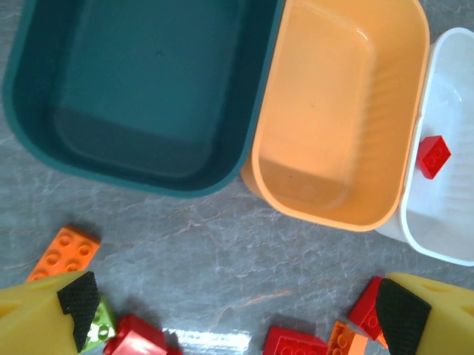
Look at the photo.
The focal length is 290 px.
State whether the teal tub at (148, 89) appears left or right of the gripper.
left
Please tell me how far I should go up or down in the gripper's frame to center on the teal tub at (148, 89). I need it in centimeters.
up: 3.0
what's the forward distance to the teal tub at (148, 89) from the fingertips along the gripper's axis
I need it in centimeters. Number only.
20.0
